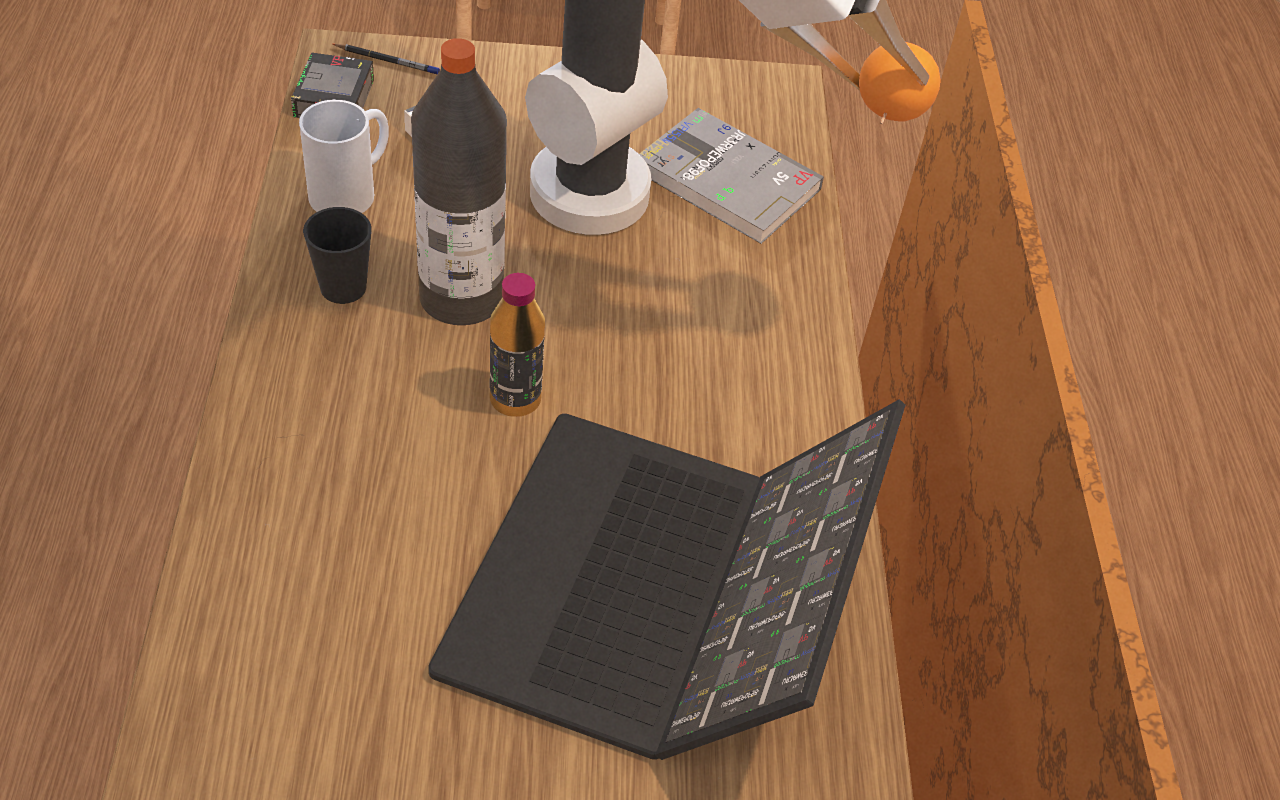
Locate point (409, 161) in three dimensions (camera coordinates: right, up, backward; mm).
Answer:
(-262, 271, -1642)

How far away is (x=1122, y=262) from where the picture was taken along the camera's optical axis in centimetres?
272.9

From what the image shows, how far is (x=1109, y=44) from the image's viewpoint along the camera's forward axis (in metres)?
3.186

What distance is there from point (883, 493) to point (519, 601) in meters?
0.895

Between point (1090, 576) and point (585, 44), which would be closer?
point (1090, 576)

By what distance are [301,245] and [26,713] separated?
0.861m

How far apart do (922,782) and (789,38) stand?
954 mm

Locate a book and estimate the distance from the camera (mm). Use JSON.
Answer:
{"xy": [730, 175], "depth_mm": 1641}

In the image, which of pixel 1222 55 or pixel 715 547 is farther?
pixel 1222 55

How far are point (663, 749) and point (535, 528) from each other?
0.809 ft

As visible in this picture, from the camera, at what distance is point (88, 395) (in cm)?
231.7

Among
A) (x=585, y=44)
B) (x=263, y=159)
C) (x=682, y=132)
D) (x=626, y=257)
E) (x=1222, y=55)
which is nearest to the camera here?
(x=585, y=44)

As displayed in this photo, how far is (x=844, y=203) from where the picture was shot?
2771 mm

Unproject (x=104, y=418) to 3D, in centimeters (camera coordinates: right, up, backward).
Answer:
(-84.8, -2.9, -229.0)

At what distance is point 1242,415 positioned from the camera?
2.501m

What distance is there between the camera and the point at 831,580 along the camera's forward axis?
1.127 m

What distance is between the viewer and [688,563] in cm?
130.4

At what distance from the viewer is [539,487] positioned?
1346mm

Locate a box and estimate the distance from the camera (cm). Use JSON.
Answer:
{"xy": [332, 81], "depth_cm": 167.7}
